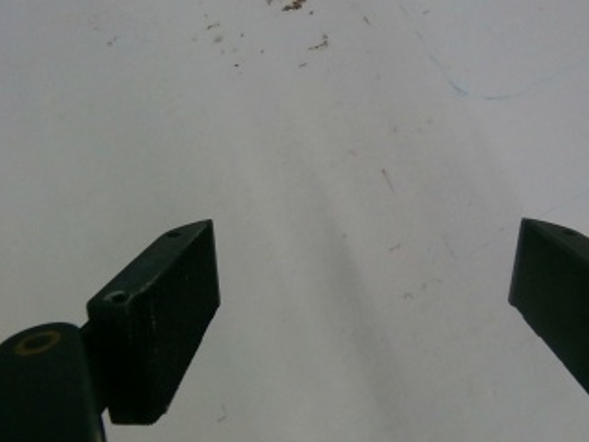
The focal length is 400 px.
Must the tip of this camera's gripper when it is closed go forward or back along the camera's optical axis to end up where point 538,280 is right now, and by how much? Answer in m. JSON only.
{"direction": "back", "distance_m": 0.024}

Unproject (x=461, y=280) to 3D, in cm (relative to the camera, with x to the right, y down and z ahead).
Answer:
(9.3, 3.3, 21.5)

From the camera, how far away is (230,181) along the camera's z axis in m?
0.237

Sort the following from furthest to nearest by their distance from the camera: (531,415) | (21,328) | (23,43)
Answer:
(23,43)
(21,328)
(531,415)

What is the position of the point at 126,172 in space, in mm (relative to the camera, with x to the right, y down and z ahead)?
(-98, -29, 244)

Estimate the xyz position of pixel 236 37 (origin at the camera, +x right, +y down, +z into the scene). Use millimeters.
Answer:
(-36, -115, 255)

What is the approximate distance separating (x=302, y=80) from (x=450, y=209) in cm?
11.8

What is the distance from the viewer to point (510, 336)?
20.7cm

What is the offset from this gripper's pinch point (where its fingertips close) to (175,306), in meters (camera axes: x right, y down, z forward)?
(-0.042, 0.011, -0.030)

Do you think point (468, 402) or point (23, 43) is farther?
point (23, 43)

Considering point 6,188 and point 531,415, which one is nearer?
point 531,415

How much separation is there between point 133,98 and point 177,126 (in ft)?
0.111

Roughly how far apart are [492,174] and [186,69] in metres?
0.196

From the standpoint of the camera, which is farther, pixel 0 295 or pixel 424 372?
pixel 0 295

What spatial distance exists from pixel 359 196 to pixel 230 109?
9.4 cm

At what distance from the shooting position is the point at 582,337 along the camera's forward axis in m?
0.074

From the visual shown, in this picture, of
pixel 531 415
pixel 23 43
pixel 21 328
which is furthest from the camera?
pixel 23 43

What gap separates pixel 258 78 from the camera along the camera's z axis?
0.248 m

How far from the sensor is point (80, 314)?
229 millimetres

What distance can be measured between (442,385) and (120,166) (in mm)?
220

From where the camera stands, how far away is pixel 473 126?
9.10 inches

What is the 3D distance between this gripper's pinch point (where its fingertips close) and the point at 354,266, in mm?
113

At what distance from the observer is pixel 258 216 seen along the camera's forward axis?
231 mm

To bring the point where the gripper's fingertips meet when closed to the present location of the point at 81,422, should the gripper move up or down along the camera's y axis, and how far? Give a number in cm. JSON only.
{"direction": "down", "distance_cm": 1.9}

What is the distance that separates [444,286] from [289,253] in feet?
0.288

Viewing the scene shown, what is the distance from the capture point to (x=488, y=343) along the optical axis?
8.16 inches

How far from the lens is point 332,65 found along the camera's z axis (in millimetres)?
246
